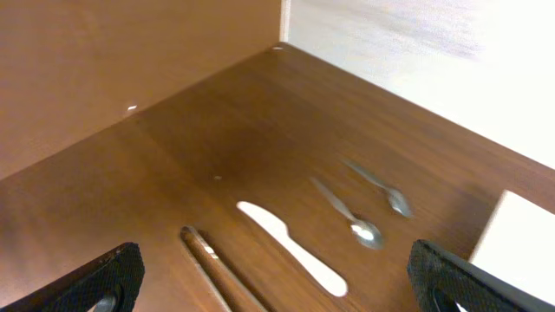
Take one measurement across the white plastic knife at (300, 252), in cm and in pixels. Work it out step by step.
Actual size ≈ 17.3 cm
Edge pixels: (247, 202), (345, 294)
Apparent size = √((345 - 247)² + (294 - 202)²) = 134 px
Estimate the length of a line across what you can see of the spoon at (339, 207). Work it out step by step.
Actual size ≈ 13.8 cm
Edge pixels: (310, 178), (381, 248)
Apparent size = √((381 - 310)² + (248 - 178)²) = 100 px
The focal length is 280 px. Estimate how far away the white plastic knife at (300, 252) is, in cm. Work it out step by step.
Distance = focal length · actual size / apparent size = 280 · 17.3 / 134 = 36.1 cm
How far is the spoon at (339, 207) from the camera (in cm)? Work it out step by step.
Distance = focal length · actual size / apparent size = 280 · 13.8 / 100 = 38.6 cm
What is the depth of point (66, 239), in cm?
36.6
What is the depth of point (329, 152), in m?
0.47
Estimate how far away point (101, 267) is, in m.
0.07
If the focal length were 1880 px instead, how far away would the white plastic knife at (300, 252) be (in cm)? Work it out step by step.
Distance = focal length · actual size / apparent size = 1880 · 17.3 / 134 = 242.7 cm
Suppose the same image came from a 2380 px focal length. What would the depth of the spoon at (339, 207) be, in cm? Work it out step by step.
Distance = focal length · actual size / apparent size = 2380 · 13.8 / 100 = 328.4 cm
